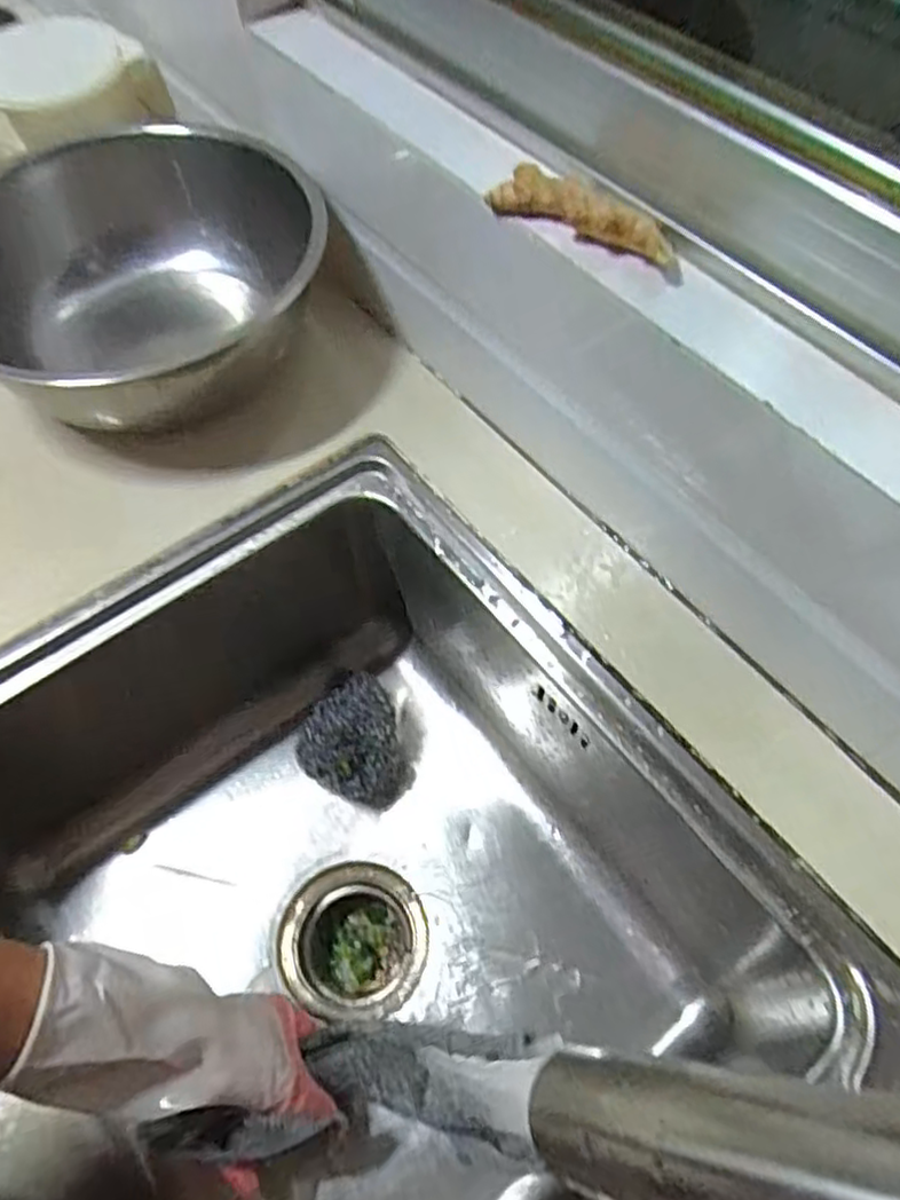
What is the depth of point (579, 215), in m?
0.391
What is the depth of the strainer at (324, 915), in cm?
59.7
